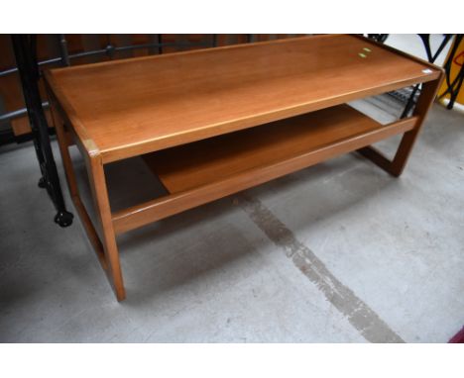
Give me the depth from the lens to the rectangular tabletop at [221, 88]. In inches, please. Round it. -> The rectangular tabletop at [221, 88] sits about 53 in away.
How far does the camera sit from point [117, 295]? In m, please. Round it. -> Point [117, 295] sits about 1.35 m away.
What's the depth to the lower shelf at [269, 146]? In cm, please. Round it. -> 152 cm, roughly.
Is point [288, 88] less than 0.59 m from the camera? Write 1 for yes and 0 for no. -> 0
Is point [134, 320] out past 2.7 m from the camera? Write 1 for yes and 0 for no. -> 0
